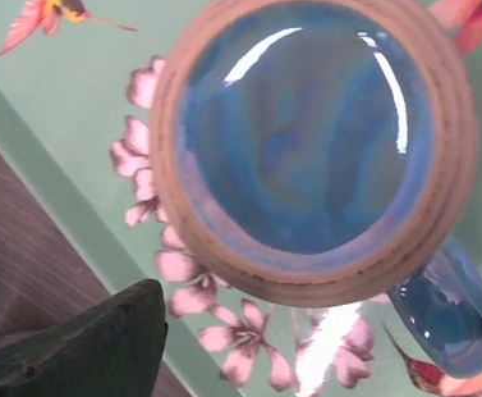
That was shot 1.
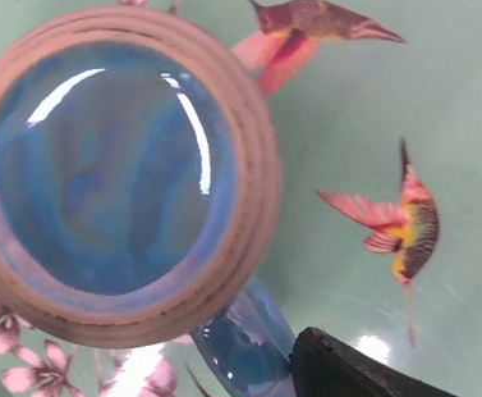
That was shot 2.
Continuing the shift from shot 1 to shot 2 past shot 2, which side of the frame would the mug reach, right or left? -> Left.
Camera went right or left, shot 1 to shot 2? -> Right.
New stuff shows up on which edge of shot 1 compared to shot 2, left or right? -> Left.
